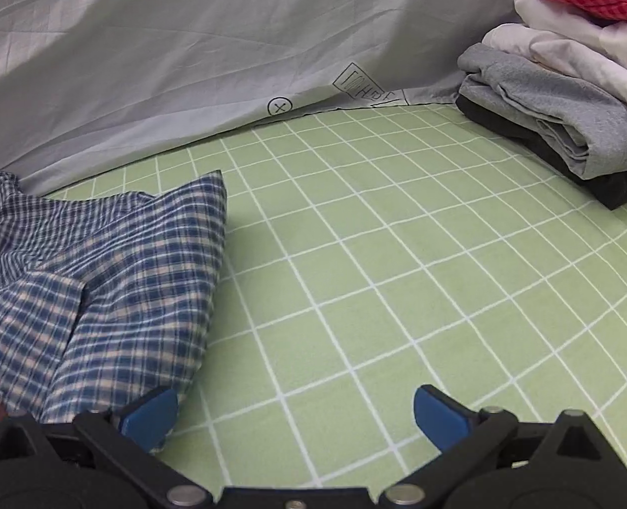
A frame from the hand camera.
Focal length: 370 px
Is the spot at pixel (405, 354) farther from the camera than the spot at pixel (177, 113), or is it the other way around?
spot at pixel (177, 113)
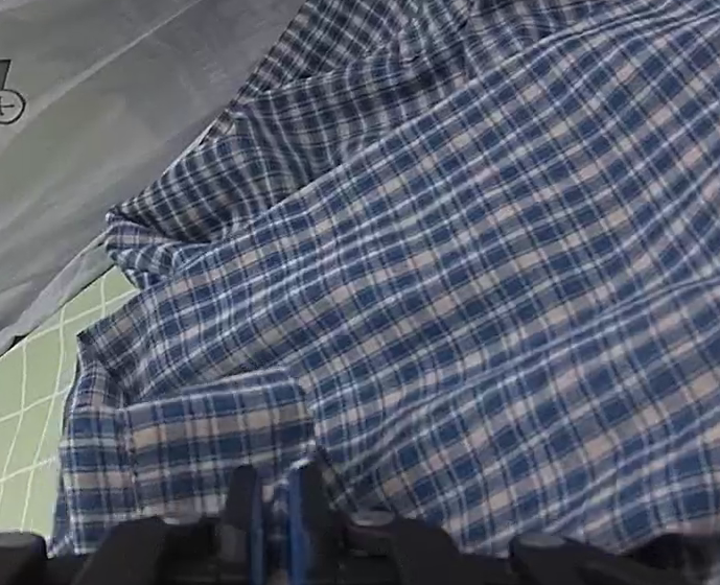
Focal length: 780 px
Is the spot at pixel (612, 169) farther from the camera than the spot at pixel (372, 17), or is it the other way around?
spot at pixel (372, 17)
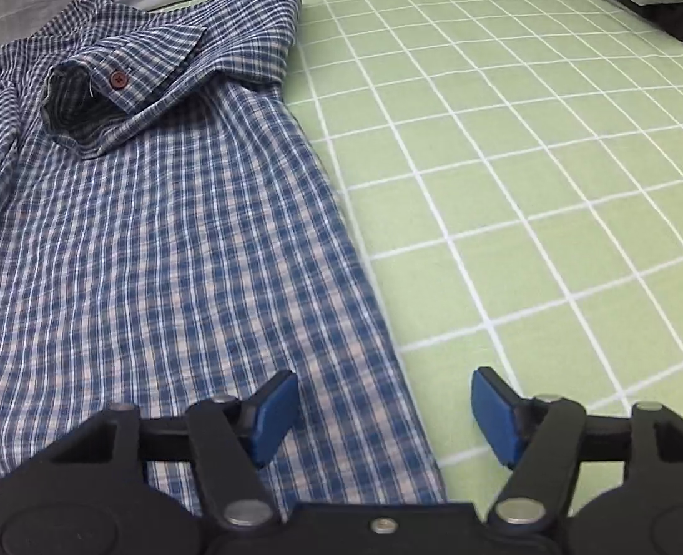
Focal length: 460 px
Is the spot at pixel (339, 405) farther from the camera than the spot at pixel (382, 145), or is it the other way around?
spot at pixel (382, 145)
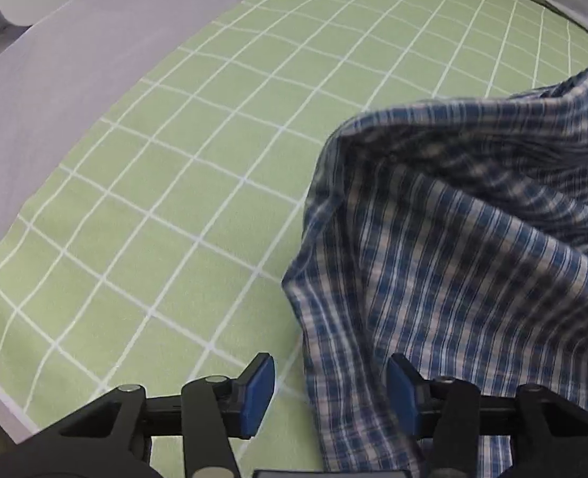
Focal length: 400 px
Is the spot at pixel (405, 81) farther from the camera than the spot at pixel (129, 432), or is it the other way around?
spot at pixel (405, 81)
